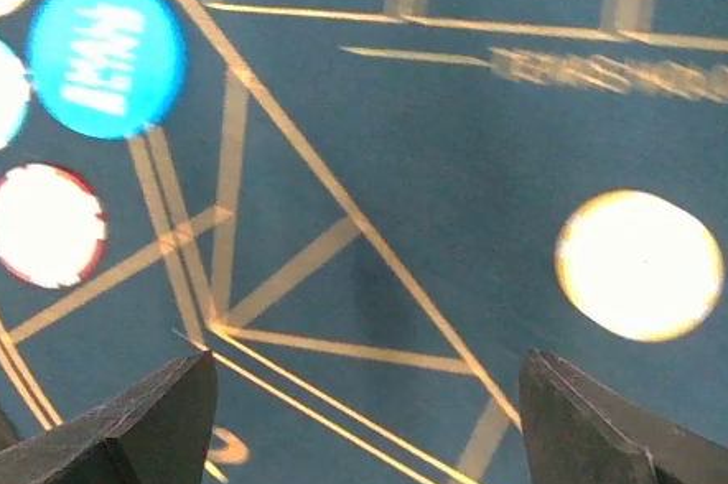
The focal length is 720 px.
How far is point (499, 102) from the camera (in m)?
0.210
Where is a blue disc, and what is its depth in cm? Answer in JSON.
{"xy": [104, 33], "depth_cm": 22.3}
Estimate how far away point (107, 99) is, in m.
0.226
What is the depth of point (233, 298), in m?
0.232
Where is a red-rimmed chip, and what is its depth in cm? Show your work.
Location: (46, 224)
Opposite edges: (24, 280), (67, 172)
Span in pixels = √((67 - 24)² + (280 - 172)²) = 116 px
True span ≈ 4.1 cm
Depth = focal length × true span / span in pixels = 720 × 4.1 / 116 = 25.4 cm
